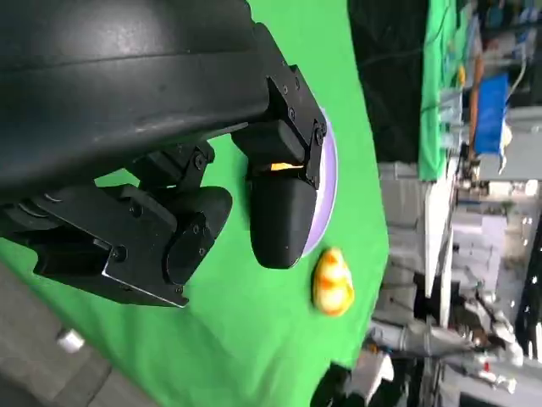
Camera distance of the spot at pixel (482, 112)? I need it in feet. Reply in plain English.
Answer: The spot at pixel (482, 112) sits 3.5 ft from the camera.
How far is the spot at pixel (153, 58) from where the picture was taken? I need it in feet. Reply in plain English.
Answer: From where the picture was taken, the spot at pixel (153, 58) is about 0.2 ft away.
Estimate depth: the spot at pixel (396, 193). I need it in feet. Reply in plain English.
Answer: From where the picture was taken, the spot at pixel (396, 193) is about 4.1 ft away.
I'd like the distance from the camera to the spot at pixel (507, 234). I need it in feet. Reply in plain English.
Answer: Seen from the camera, the spot at pixel (507, 234) lies at a depth of 10.6 ft.
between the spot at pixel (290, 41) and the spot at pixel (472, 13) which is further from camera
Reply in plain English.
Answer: In this photo, of the spot at pixel (290, 41) and the spot at pixel (472, 13), the more distant one is the spot at pixel (472, 13).
